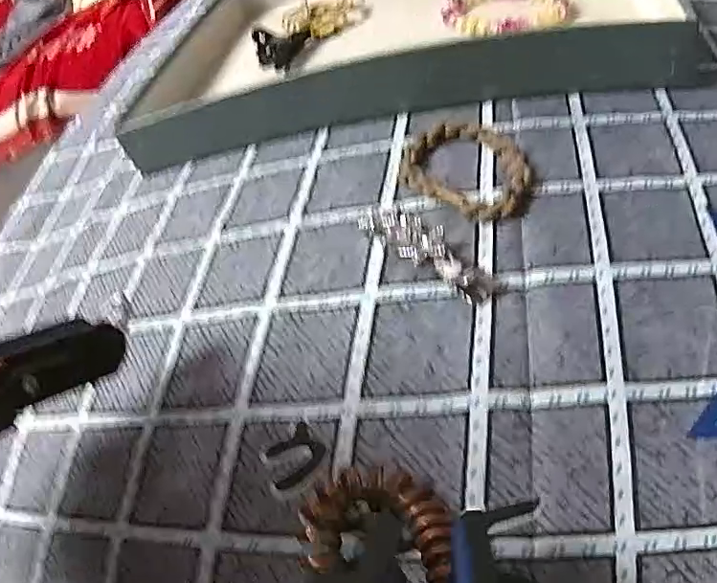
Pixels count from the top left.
From where the picture was taken, point (404, 357) is about 0.18 metres away.
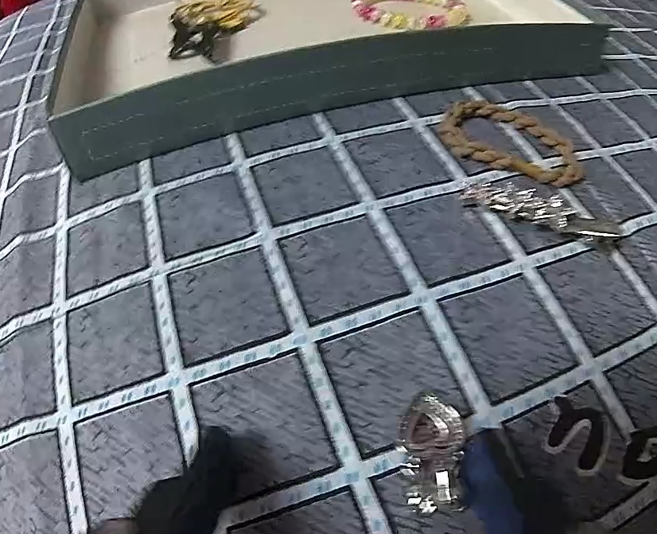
From where the picture was taken, point (450, 176) is about 0.19 metres away.
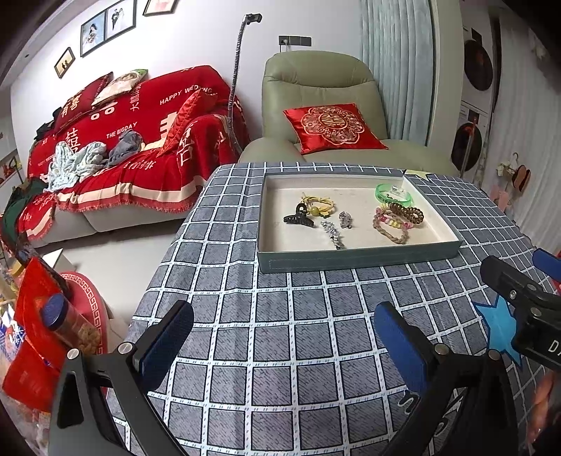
From where the picture was taken, point (333, 175) is about 0.39 metres away.
